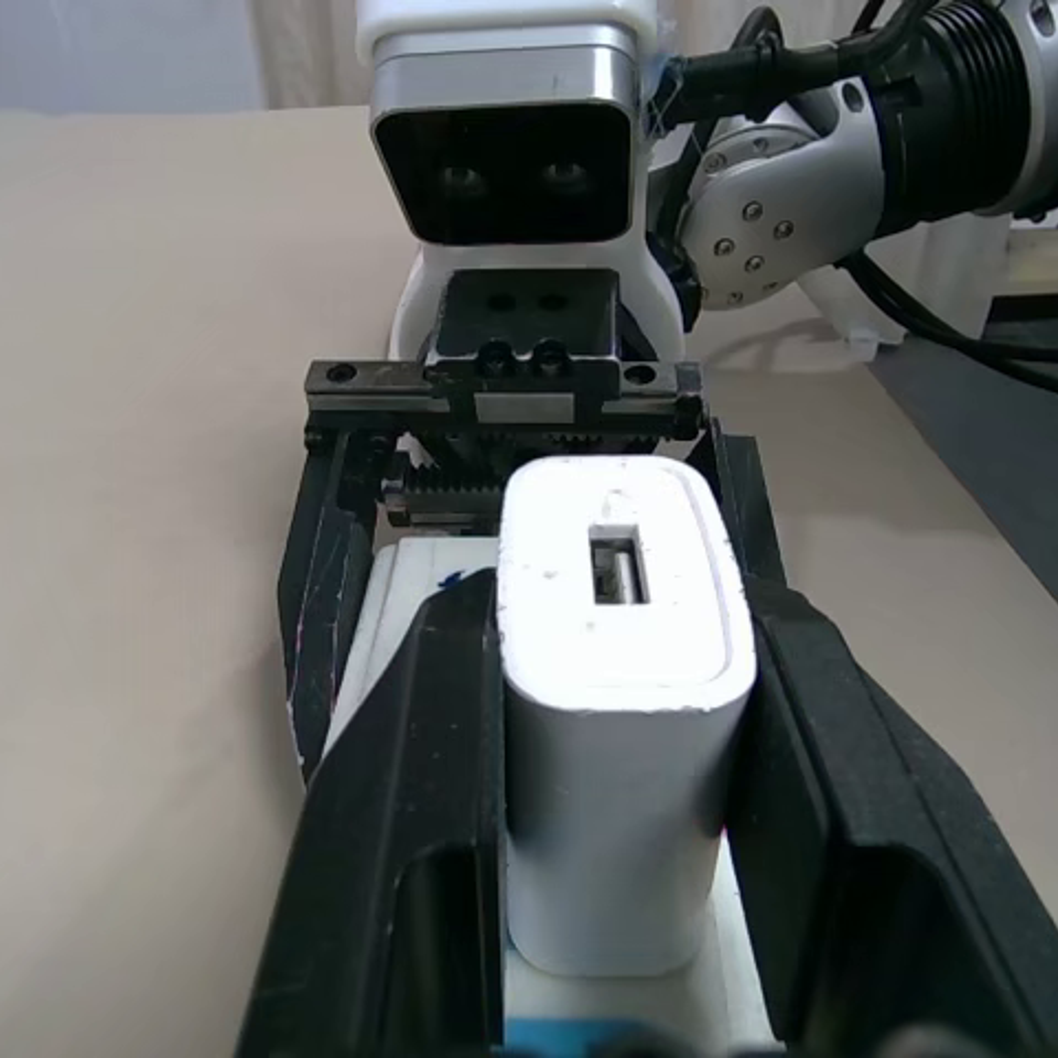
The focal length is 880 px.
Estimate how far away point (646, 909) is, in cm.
8.8
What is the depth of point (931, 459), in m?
0.25
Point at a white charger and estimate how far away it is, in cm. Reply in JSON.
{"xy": [620, 704], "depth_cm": 7.2}
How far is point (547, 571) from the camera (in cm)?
8.5
